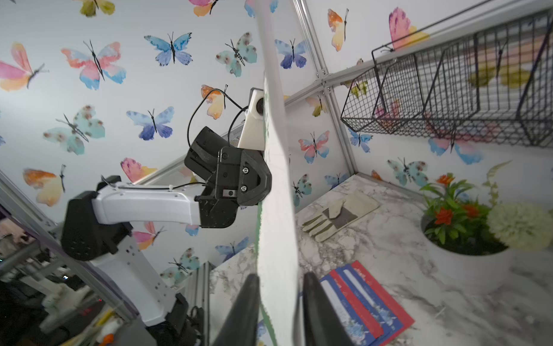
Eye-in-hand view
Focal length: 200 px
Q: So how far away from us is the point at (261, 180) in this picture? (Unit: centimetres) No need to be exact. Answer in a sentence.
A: The point at (261, 180) lies at roughly 23 cm from the camera.
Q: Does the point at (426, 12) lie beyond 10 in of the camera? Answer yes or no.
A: yes
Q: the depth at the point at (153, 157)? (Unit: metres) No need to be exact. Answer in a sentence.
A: The point at (153, 157) is at a depth of 0.68 m.
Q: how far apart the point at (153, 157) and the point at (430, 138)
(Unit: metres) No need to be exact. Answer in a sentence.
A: The point at (153, 157) and the point at (430, 138) are 0.84 m apart.
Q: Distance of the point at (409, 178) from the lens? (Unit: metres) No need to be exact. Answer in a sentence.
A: The z-distance from the camera to the point at (409, 178) is 0.66 m.
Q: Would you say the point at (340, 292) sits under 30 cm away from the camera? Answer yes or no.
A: no
